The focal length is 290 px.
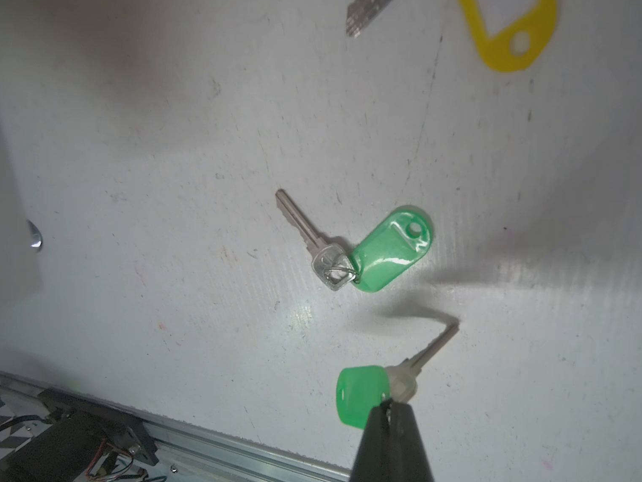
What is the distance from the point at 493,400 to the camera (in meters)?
0.134

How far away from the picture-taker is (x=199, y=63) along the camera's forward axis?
13.2 cm

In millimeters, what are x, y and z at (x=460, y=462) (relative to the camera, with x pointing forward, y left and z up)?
(160, -85, -125)

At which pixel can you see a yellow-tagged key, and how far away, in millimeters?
(508,36), 82 millimeters

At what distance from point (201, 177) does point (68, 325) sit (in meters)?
0.263

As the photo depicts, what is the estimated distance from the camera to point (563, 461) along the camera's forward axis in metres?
0.129

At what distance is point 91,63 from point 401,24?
6.04 inches

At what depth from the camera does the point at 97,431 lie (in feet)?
1.253

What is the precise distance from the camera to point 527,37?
80mm

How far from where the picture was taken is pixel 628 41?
6.9cm

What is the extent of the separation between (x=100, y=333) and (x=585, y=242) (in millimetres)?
367

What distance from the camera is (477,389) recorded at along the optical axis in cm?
13.5

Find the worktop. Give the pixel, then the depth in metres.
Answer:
(164, 163), 0.166 metres

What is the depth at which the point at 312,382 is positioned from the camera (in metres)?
0.191

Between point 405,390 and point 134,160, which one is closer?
point 405,390

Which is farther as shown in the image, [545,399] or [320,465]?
[320,465]

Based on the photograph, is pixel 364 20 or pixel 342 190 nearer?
pixel 364 20

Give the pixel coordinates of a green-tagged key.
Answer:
(404, 378)

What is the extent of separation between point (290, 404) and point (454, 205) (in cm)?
18.1

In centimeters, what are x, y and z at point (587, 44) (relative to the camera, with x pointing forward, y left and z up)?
(7.3, -7.7, 5.3)
